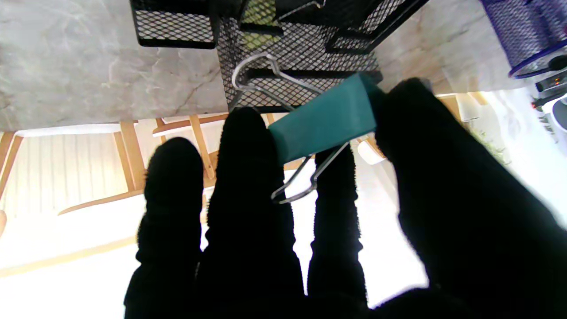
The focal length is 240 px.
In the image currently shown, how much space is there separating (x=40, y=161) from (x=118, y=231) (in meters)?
0.140

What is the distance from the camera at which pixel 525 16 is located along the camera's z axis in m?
0.219

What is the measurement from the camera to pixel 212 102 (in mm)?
356

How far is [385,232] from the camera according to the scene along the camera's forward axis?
0.380 meters

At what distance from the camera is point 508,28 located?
0.763ft

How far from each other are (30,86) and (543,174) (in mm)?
1056

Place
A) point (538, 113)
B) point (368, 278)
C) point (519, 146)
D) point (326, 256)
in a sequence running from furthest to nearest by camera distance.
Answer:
point (538, 113)
point (519, 146)
point (368, 278)
point (326, 256)

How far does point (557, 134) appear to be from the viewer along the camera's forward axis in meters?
0.743

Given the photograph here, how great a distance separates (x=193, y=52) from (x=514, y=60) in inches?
12.42

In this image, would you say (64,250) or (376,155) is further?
(376,155)

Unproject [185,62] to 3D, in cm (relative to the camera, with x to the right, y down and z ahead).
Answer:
(-9.7, -10.5, 25.5)

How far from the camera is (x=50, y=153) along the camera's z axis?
31.5 cm

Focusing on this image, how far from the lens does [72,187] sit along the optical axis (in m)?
0.309

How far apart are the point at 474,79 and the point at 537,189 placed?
353 millimetres

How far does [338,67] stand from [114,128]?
0.333m

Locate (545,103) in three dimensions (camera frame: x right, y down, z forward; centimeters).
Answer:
(84.5, -18.3, 74.4)

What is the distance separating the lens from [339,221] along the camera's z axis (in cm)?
10.8

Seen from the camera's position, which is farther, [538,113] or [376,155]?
[538,113]

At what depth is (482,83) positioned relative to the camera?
579mm

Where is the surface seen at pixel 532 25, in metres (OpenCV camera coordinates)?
(0.232, -0.124, 0.215)

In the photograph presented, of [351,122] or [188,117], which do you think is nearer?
[351,122]

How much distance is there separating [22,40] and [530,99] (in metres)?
1.147

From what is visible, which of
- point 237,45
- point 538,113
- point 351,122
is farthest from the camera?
point 538,113
